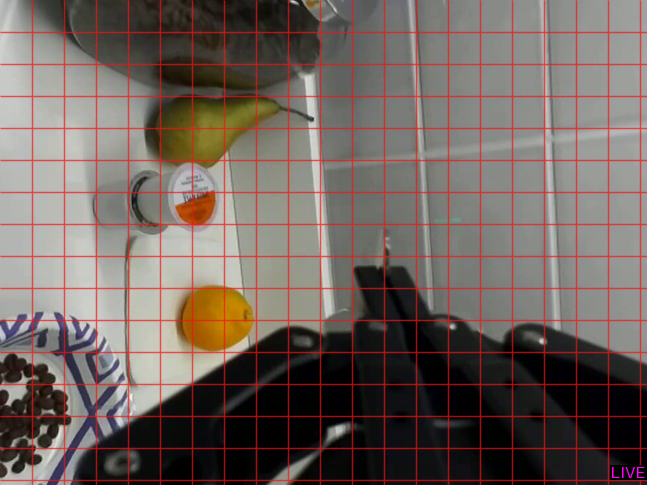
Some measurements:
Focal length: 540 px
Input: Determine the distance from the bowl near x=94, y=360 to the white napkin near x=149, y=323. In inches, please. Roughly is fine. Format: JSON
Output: {"answer_in": 3}
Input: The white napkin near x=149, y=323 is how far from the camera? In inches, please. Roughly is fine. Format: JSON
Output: {"answer_in": 18}
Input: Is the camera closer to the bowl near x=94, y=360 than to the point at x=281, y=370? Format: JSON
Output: {"answer": false}
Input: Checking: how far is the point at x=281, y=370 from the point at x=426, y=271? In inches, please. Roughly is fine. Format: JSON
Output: {"answer_in": 17}
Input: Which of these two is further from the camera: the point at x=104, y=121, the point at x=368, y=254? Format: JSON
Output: {"answer": "point at x=368, y=254"}
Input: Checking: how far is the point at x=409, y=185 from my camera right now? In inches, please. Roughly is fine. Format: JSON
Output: {"answer_in": 21}
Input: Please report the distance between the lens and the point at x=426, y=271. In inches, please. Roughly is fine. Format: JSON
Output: {"answer_in": 21}
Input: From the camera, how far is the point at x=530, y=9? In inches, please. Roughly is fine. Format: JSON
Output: {"answer_in": 19}
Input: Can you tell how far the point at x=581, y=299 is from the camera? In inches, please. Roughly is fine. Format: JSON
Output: {"answer_in": 19}
